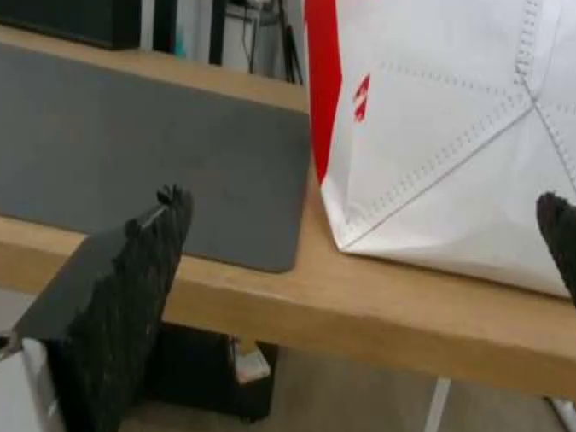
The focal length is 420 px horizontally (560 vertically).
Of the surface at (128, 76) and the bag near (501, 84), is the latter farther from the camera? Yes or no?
no
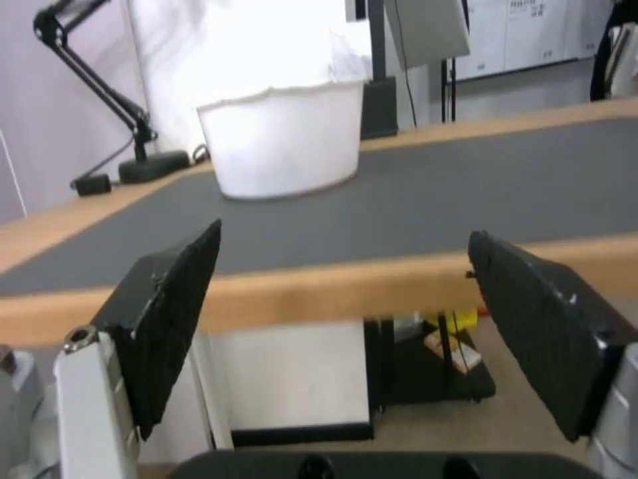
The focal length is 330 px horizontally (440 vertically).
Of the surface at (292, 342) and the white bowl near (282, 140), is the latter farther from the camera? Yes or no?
no
